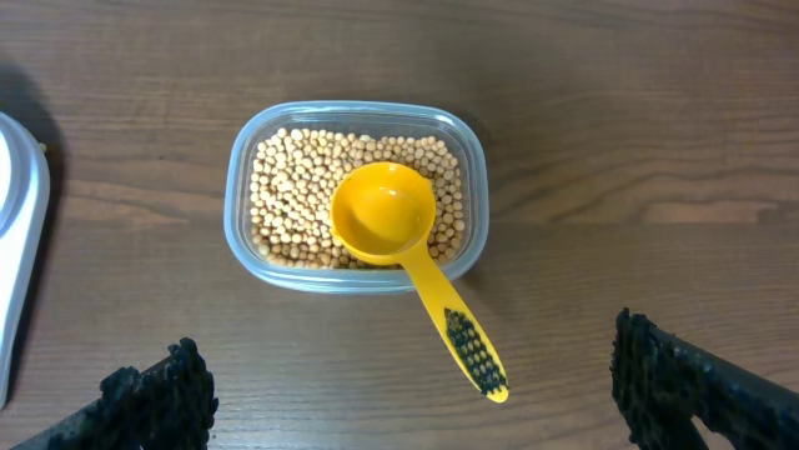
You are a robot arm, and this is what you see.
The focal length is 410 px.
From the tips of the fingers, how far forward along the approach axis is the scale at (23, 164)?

19.9 cm

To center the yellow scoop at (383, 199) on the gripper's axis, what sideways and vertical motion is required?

left by 0.9 cm / down by 2.7 cm

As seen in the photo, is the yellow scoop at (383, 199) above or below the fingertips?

above

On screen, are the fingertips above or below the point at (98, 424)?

above

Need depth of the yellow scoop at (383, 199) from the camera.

26.9 cm

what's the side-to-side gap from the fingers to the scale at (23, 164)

left by 26.3 cm

